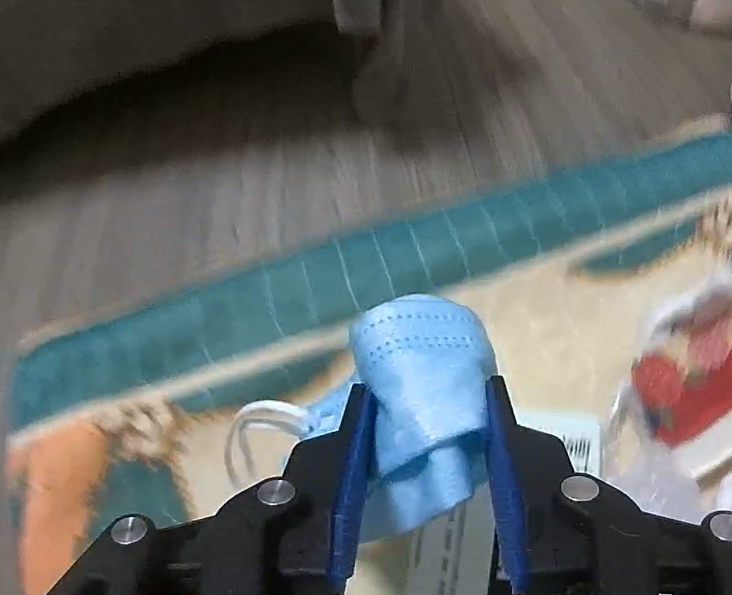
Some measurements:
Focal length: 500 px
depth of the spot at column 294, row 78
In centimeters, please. Around 72.8 cm
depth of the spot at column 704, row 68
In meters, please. Around 0.667 m
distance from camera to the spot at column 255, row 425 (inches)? Around 8.2 in
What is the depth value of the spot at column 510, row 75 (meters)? Around 0.679 m
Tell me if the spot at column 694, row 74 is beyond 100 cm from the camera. No
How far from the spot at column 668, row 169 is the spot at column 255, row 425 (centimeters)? Around 26.4 cm
